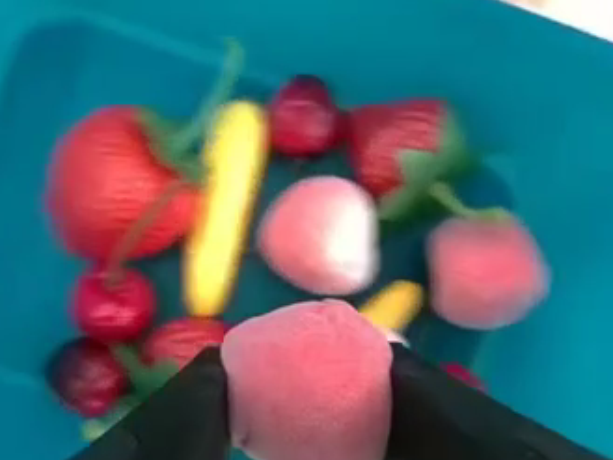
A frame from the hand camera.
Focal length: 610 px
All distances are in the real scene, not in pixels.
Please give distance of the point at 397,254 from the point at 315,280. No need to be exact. That's roughly 4cm.
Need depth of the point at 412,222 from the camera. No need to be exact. It's about 17cm away.
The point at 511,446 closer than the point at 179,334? Yep
